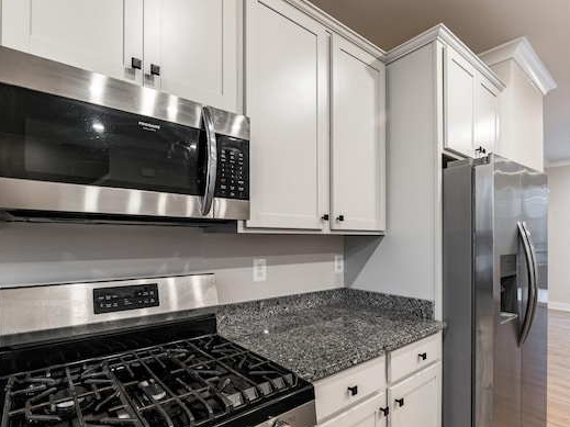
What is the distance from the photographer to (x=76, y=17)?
989 millimetres

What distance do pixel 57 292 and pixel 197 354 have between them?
1.74 ft

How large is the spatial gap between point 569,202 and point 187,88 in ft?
24.3

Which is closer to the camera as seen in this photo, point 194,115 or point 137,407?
point 137,407

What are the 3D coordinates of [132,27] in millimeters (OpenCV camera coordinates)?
(-500, -606, 1092)

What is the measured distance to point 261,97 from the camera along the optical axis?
1465 millimetres

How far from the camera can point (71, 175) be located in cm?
96

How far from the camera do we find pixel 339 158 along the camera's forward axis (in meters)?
1.81

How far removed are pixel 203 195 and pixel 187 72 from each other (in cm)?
45

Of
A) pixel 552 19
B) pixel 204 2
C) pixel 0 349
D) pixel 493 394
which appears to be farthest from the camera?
pixel 552 19

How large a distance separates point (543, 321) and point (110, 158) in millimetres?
2587

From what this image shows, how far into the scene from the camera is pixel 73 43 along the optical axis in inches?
38.9

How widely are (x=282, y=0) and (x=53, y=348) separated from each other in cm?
166

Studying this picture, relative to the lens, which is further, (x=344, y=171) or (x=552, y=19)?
(x=552, y=19)

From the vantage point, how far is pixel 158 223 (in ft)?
4.45

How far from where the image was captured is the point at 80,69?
965 millimetres

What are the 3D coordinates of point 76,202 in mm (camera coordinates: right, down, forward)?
(-607, -32, 955)

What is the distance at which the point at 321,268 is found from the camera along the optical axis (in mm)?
2168

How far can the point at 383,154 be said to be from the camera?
2103 millimetres

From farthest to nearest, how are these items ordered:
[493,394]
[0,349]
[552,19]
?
1. [552,19]
2. [493,394]
3. [0,349]

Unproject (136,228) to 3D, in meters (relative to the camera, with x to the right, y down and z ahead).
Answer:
(-0.62, 0.06, 1.38)

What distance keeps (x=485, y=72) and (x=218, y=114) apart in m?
2.01

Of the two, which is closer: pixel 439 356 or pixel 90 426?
pixel 90 426
